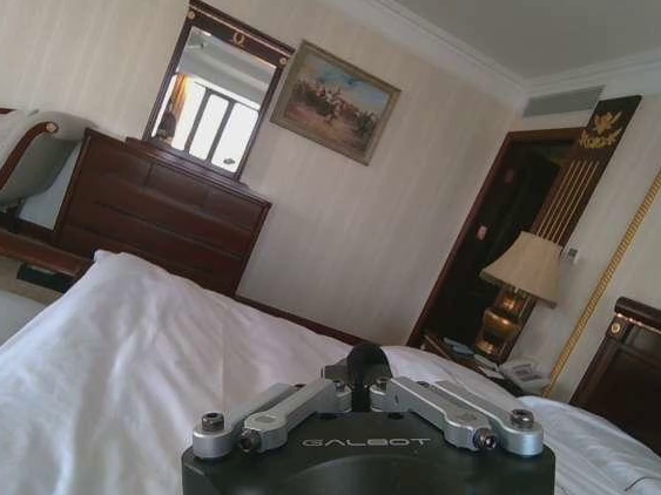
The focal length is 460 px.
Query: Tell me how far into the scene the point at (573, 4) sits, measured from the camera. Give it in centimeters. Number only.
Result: 247.9
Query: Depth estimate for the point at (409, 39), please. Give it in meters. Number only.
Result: 3.416
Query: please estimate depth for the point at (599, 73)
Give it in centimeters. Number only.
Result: 293.9
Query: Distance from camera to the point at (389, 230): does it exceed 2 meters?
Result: yes
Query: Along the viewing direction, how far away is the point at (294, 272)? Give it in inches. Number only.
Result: 140.5
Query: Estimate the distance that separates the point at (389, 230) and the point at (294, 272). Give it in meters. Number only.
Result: 0.820
